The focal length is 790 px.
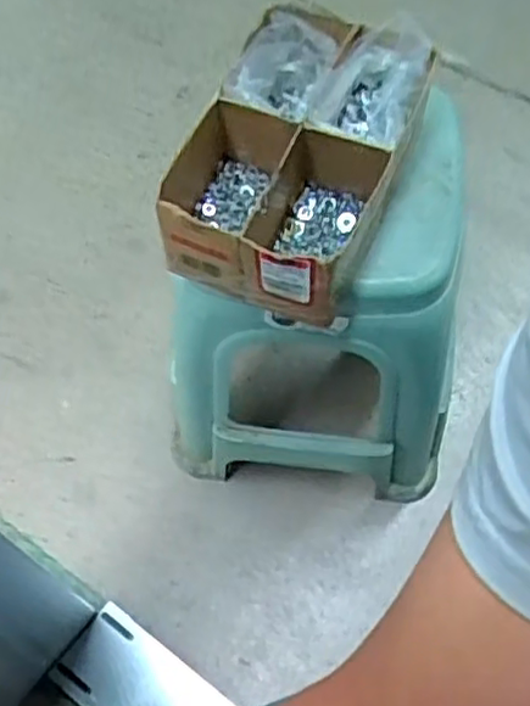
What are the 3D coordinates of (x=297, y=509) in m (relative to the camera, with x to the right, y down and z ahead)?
(0.049, 0.233, 1.161)

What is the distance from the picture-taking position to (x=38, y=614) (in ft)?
3.416

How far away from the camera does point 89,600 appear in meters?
1.080

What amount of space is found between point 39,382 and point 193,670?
514 millimetres

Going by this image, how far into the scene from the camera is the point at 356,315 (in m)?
0.814

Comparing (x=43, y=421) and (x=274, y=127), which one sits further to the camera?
(x=43, y=421)

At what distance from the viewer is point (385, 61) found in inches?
31.87

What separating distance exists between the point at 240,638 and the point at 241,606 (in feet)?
0.142

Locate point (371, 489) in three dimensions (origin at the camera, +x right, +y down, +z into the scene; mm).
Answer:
(157, 203, 1162)

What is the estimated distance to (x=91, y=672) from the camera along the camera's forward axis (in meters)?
1.048

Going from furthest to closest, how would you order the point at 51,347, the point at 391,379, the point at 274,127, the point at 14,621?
1. the point at 51,347
2. the point at 14,621
3. the point at 391,379
4. the point at 274,127

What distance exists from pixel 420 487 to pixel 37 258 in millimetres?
746

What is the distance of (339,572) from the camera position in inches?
44.17

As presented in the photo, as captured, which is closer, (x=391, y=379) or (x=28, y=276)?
(x=391, y=379)

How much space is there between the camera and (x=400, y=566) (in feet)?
3.706

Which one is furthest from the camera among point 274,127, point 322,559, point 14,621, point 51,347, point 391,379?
point 51,347

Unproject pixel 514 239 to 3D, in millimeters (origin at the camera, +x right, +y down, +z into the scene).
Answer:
(416, -188, 1351)

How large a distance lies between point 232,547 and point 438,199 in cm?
57.4

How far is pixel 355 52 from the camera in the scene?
81.1 centimetres

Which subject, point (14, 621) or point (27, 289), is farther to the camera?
point (27, 289)

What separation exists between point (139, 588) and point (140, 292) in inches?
20.29

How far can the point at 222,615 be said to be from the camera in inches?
42.92

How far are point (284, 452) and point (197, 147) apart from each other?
42.9 centimetres
